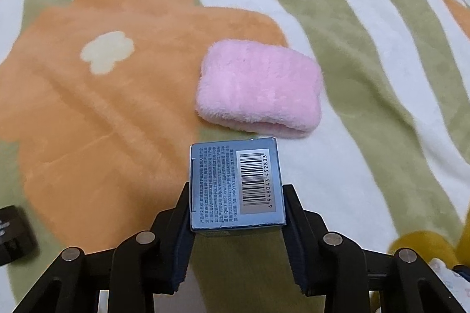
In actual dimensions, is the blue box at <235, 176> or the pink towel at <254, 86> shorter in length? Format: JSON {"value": "blue box"}
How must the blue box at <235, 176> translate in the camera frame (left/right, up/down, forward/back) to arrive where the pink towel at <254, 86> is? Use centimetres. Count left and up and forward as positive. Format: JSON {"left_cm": -1.0, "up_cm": 4.3, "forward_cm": 4.7}
